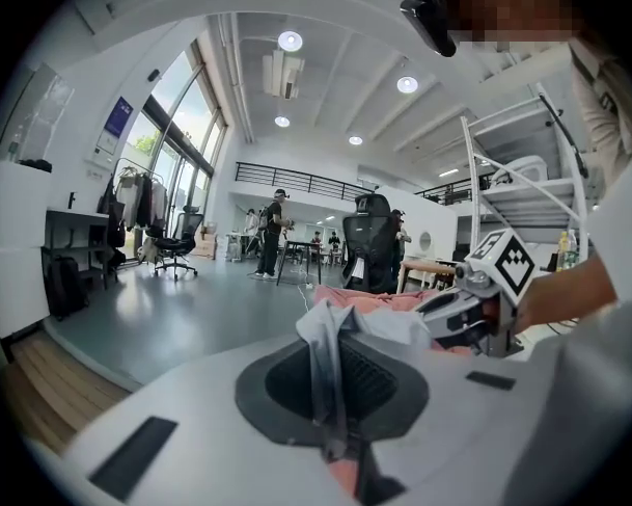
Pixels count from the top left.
(1) Range to the spot at pixel <248, 117>, in feet? A rough figure will do.
Solution: About 13 ft
(2) Judging from the image, how far is the black office chair located at <365, 248> from the spot at pixel <246, 312>, in feet? A rough figure will do.
Solution: About 4 ft
(3) How long would a straight line from the spot at pixel <291, 107> to the spot at pixel <385, 156> be, in feet? A rough figure will do.
Solution: About 15 ft
